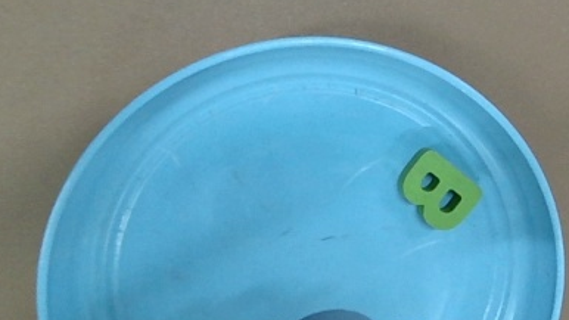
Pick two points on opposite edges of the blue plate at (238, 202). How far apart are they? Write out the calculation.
True span ≈ 18.6 cm
Edge pixels: (47, 235), (558, 221)
Apparent span = sqrt((558 - 47)^2 + (235 - 221)^2) = 511 px
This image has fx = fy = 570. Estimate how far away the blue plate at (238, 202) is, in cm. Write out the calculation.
Distance = focal length * true span / apparent span = 570 * 18.6 / 511 = 20.7 cm
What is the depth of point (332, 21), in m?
0.218
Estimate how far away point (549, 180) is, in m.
0.246
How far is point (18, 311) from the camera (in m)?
0.223
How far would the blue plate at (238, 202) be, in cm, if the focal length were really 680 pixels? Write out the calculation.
Distance = focal length * true span / apparent span = 680 * 18.6 / 511 = 24.8 cm
